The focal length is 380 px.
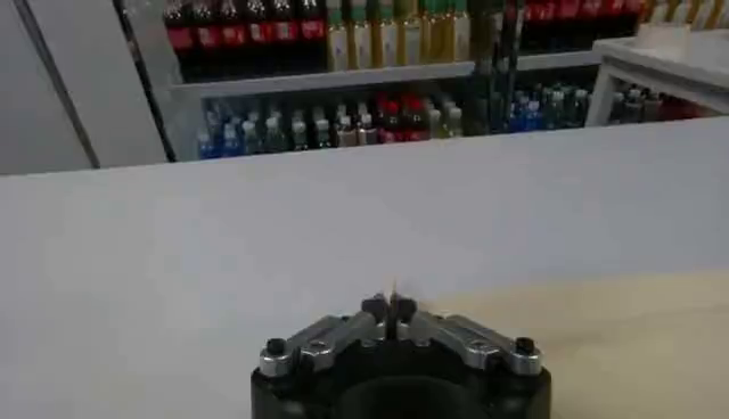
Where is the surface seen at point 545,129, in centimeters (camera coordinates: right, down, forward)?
(60.1, -28.5, 125.4)

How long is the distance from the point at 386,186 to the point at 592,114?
98.1 centimetres

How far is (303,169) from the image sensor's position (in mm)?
407

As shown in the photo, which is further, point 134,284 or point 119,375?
point 134,284

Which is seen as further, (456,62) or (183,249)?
(456,62)

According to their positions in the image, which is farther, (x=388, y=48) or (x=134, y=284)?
(x=388, y=48)

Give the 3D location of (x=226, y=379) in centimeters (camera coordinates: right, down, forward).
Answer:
(-7.3, 8.6, 19.4)

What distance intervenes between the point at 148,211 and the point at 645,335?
38.8 centimetres

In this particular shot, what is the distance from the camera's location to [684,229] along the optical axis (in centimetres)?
28.5

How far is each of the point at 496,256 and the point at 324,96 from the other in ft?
3.878

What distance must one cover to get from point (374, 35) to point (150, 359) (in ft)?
3.515

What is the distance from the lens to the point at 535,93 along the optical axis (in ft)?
4.245

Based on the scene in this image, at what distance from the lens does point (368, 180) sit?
1.237 feet

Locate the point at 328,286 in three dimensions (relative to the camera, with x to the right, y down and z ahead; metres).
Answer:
(-0.025, 0.048, 0.251)

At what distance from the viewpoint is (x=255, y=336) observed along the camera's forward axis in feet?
0.714

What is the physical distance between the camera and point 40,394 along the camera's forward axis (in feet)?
0.631

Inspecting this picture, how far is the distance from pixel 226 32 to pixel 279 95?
0.297 meters

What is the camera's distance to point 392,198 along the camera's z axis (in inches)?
13.54

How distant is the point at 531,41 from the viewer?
3.763 ft

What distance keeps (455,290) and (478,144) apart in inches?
9.76

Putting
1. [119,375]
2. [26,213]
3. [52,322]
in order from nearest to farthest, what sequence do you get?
[119,375], [52,322], [26,213]

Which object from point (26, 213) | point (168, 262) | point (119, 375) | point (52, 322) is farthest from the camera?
point (26, 213)

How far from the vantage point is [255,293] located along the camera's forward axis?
0.813 feet
